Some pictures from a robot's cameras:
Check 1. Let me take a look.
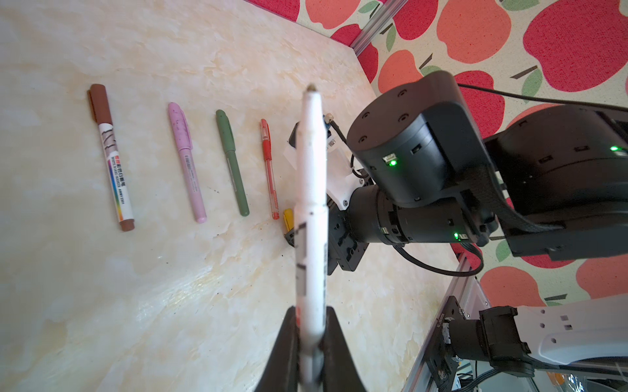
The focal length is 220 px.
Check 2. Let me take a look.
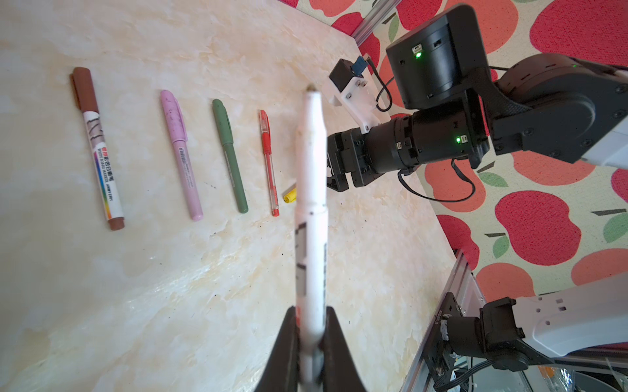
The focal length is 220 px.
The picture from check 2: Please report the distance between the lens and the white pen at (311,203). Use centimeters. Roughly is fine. About 6 cm
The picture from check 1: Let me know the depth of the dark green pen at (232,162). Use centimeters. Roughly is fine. About 28 cm
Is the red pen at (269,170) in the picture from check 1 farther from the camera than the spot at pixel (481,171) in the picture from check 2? No
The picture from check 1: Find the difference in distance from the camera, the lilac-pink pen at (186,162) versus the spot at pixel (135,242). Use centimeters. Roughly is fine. About 5 cm
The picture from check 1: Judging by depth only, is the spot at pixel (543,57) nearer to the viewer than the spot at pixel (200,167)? No
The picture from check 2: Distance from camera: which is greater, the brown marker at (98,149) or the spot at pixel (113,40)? The spot at pixel (113,40)
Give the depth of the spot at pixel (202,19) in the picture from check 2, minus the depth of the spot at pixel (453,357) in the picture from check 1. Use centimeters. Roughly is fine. -10 cm
